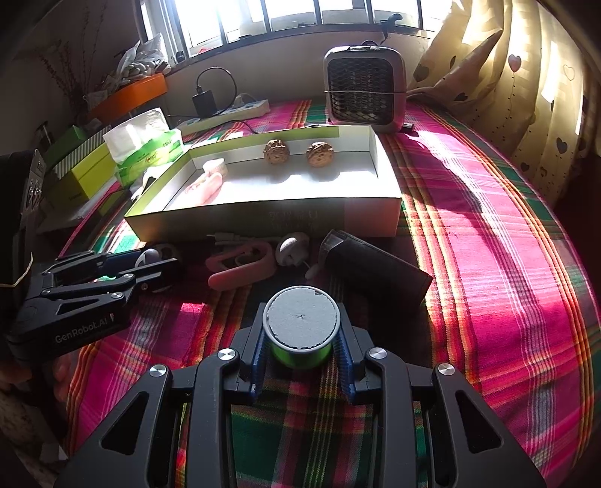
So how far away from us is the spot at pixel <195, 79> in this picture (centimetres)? 51.8 centimetres
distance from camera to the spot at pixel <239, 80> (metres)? 0.522 metres
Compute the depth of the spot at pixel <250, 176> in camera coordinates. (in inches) 9.8 inches
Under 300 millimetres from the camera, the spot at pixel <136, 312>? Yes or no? yes
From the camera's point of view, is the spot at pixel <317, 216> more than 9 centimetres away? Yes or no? yes
